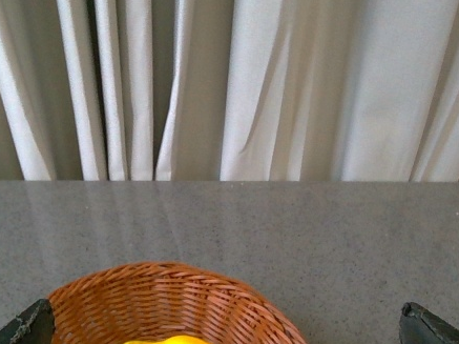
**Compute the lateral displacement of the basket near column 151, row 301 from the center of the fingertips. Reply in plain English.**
For the basket: 4.6cm to the left.

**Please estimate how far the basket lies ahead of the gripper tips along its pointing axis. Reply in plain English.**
21.4cm ahead.

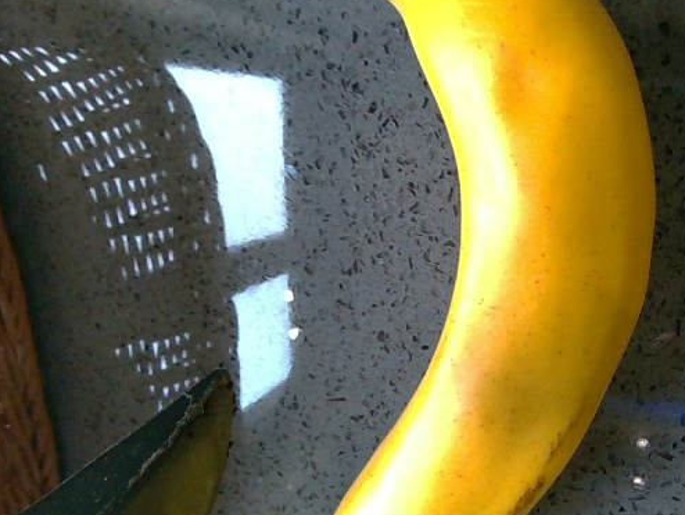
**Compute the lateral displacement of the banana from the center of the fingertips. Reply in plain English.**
For the banana: 1.1cm to the right.

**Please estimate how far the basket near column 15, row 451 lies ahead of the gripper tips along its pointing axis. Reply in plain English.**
6.3cm ahead.

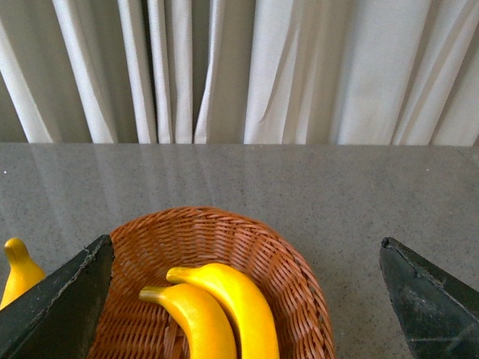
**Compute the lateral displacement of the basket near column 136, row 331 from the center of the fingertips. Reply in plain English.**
For the basket: 9.0cm to the left.

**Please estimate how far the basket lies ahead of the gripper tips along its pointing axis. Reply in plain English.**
11.6cm ahead.

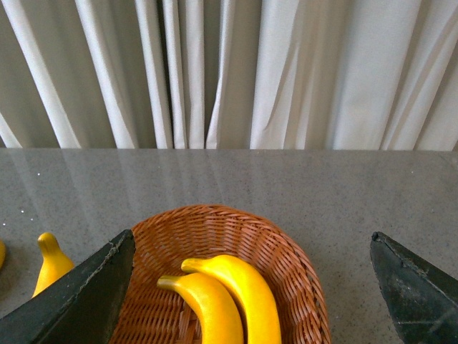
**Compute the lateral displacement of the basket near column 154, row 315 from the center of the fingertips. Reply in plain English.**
For the basket: 9.0cm to the left.

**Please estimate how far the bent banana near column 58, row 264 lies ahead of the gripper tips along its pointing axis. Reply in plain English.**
13.6cm ahead.

